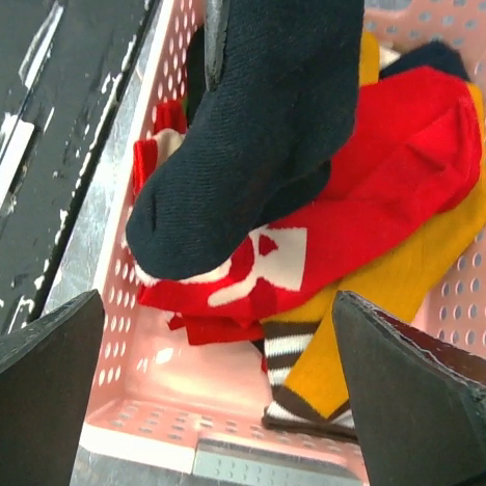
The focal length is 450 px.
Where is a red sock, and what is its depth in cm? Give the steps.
Pixel: (409, 157)
Edges: (215, 316), (469, 93)
Size in the image = √((469 − 215)² + (316 − 93)²) = 338 px
True size ≈ 19.5 cm
Depth = focal length × true size ÷ size in the image = 450 × 19.5 ÷ 338 = 26.0 cm
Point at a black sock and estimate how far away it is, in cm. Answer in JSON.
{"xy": [274, 120], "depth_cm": 13.3}
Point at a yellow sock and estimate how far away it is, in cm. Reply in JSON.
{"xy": [394, 281], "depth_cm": 25.4}
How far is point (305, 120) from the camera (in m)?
0.14
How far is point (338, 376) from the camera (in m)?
0.26
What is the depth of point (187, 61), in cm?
29.9
